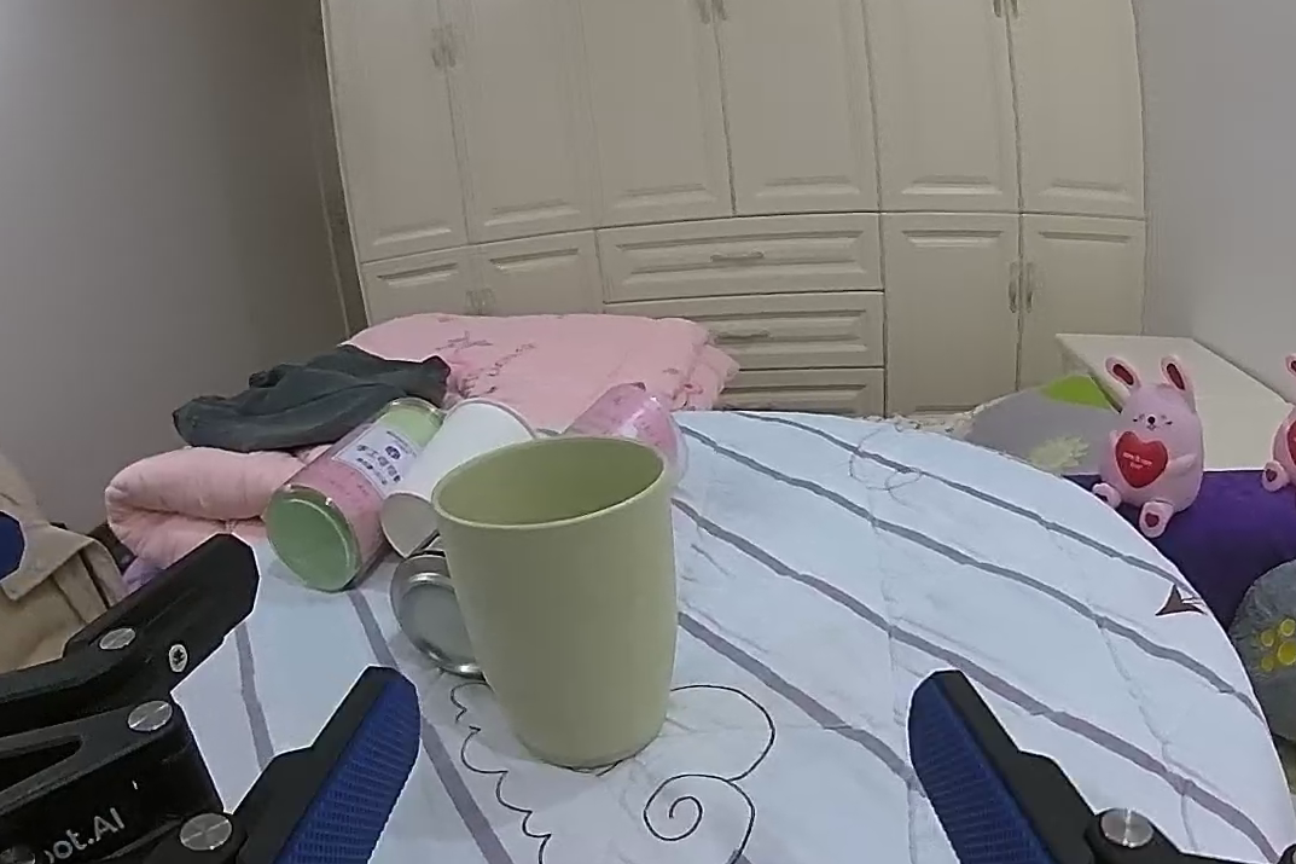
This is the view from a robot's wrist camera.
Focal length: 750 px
(1) If someone said the pink cup at 623,412 is nearer the camera than the pale green cup at 556,532, would they be right or wrong?
Solution: wrong
(2) With only the camera's flash as light, would the pale green cup at 556,532 receive less flash light than the white cup at 476,428?
Solution: no
